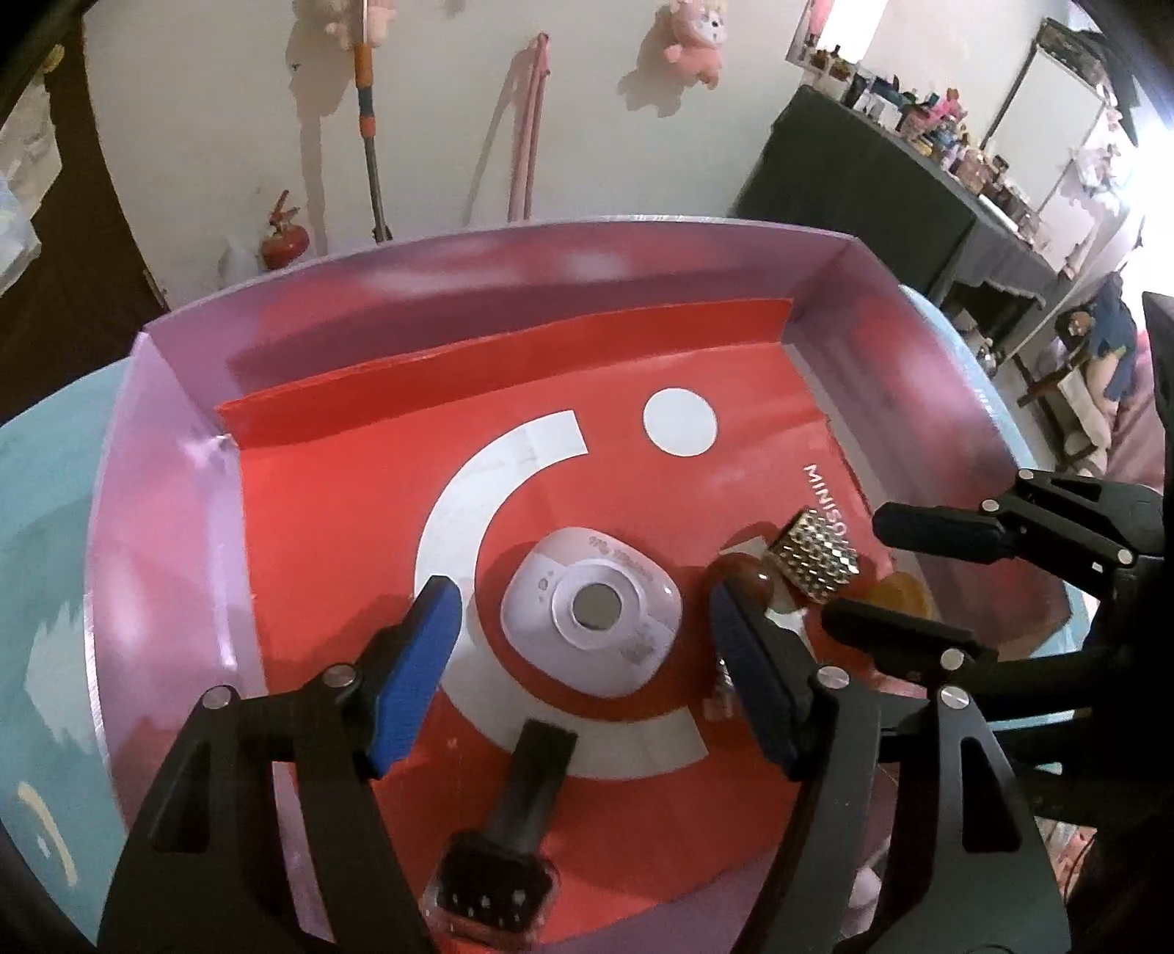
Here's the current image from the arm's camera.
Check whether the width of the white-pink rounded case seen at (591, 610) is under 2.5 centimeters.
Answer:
No
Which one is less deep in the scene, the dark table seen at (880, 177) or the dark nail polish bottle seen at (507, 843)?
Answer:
dark nail polish bottle
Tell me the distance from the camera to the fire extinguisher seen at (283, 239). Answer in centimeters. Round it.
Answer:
79
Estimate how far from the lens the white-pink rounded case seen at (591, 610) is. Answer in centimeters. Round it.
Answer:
12
